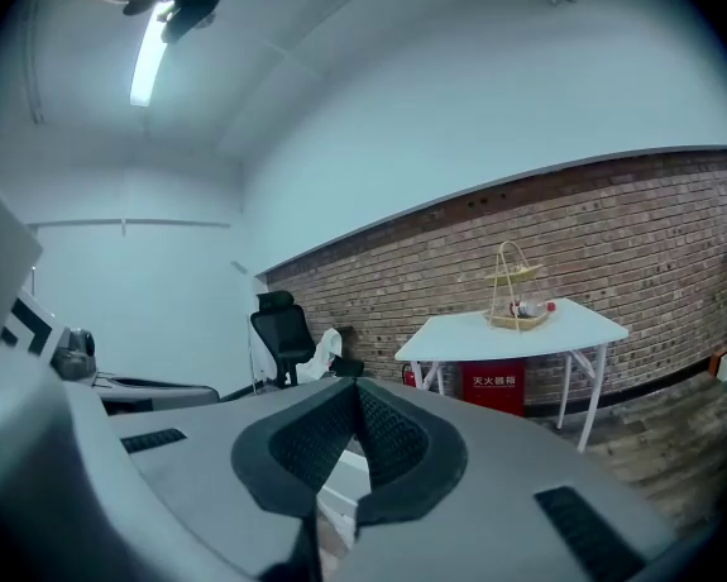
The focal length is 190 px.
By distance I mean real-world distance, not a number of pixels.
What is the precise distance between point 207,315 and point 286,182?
5.260 feet

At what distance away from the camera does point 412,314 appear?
49.91 inches

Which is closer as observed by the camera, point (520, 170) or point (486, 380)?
point (520, 170)

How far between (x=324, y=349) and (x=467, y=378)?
3.536 feet

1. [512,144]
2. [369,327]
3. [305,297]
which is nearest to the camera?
[512,144]

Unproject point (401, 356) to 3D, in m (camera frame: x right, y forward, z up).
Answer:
(0.146, 0.711, -0.250)

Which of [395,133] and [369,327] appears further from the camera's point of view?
[369,327]

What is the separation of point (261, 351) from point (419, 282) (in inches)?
77.49

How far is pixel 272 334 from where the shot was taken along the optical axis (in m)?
1.307

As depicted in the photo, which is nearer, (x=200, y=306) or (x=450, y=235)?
(x=450, y=235)

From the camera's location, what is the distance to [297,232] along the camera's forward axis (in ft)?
5.238

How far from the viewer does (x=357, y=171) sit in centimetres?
119.4

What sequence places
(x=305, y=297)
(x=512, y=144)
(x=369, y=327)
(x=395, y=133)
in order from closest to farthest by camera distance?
(x=512, y=144), (x=395, y=133), (x=369, y=327), (x=305, y=297)

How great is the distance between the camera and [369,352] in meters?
1.505

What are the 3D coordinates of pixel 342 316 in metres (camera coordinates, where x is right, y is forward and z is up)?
(-0.183, 1.617, -0.222)

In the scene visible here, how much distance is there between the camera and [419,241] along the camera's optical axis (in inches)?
46.31

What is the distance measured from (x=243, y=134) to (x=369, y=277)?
7.424 feet

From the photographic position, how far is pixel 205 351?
161.4 cm

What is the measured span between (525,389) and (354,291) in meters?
1.288

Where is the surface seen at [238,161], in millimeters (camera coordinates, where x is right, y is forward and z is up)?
(-1703, 2040, 1786)

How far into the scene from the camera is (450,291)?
43.78 inches

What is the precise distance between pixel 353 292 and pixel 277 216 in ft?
3.613

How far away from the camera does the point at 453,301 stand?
1.113 meters
